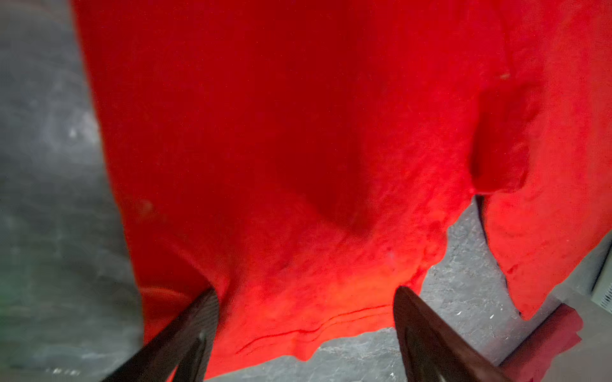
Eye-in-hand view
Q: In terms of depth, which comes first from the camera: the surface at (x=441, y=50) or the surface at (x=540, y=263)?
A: surface at (x=441, y=50)
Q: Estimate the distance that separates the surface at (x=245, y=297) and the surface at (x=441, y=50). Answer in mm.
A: 127
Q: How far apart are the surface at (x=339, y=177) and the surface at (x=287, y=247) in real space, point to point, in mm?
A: 37
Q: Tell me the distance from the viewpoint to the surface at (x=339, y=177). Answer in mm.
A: 93
